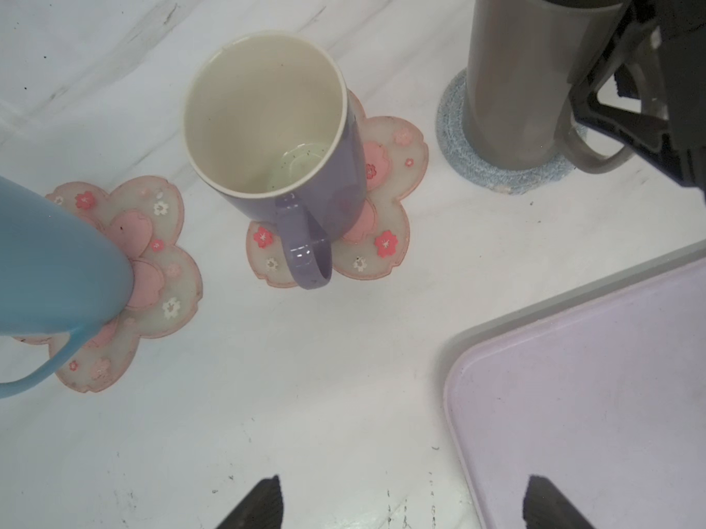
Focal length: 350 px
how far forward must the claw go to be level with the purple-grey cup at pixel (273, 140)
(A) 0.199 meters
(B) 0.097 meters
A
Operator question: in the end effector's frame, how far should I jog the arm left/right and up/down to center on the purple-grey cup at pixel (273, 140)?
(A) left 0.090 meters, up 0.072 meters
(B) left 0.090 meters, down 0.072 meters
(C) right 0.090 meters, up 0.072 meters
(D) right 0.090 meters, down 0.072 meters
A
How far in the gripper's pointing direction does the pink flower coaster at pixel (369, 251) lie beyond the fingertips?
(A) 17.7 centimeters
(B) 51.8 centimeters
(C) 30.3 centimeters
A
